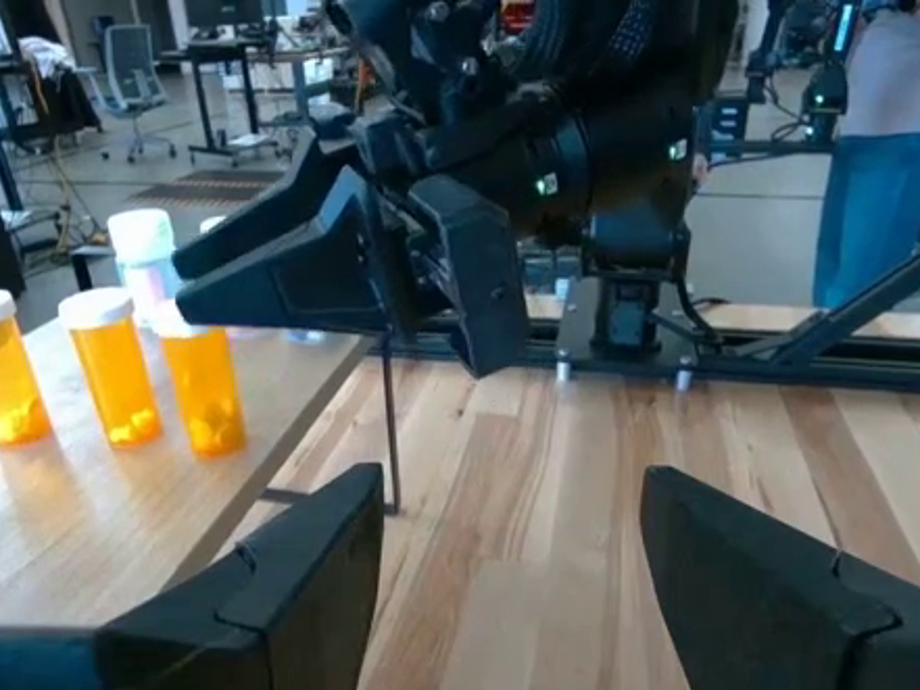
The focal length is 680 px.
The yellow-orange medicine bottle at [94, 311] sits 25.9 centimeters from the camera.
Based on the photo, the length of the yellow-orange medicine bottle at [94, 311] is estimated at 6.6 centimeters.
